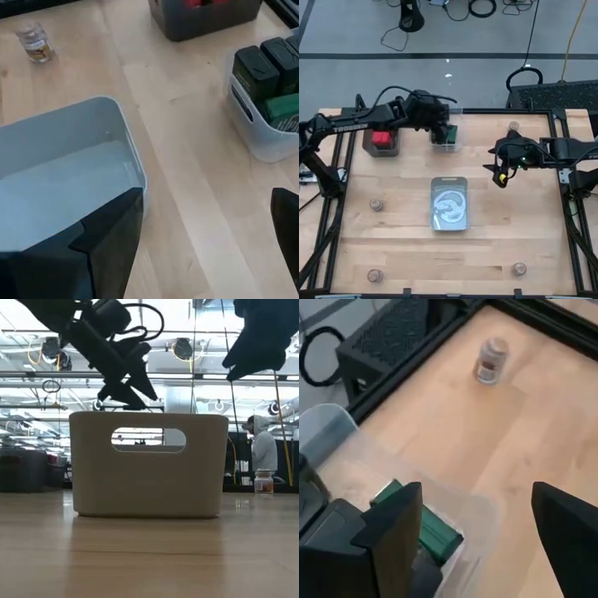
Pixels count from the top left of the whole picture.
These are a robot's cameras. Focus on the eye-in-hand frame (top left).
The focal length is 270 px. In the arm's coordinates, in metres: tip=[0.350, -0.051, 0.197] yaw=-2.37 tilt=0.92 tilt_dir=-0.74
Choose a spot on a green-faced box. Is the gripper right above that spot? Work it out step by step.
Green-faced box: at (296, 112)
Spot straight below the gripper: (206, 269)
Error right in the image ~ 0.110 m
Error up in the image ~ 0.159 m
Image right, in the arm's axes = (cos(yaw), sin(yaw)) = (cos(-2.37), sin(-2.37)) = (-0.717, -0.697)
Image up, in the arm's axes = (-sin(yaw), cos(yaw)) = (0.697, -0.717)
Move = error right * image right + error up * image up = 0.110 * (-0.717, -0.697) + 0.159 * (0.697, -0.717) = (0.032, -0.191) m
Target = tip + move = (0.350, -0.051) + (0.032, -0.191) = (0.382, -0.242) m
Length of the move = sqrt(0.032**2 + (-0.191)**2) = 0.194 m
Lined up (within 0.02 m)? 0.194 >= 0.02, so no
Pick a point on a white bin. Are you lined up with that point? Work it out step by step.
White bin: at (31, 127)
Spot straight below the gripper: (206, 269)
Error right in the image ~ -0.188 m
Error up in the image ~ 0.134 m
Image right, in the arm's axes = (cos(yaw), sin(yaw)) = (cos(-2.37), sin(-2.37)) = (-0.717, -0.697)
Image up, in the arm's axes = (-sin(yaw), cos(yaw)) = (0.697, -0.717)
Move = error right * image right + error up * image up = -0.188 * (-0.717, -0.697) + 0.134 * (0.697, -0.717) = (0.228, 0.035) m
Target = tip + move = (0.350, -0.051) + (0.228, 0.035) = (0.578, -0.016) m
Length of the move = sqrt(0.228**2 + 0.035**2) = 0.231 m
Lined up (within 0.02 m)? 0.231 >= 0.02, so no
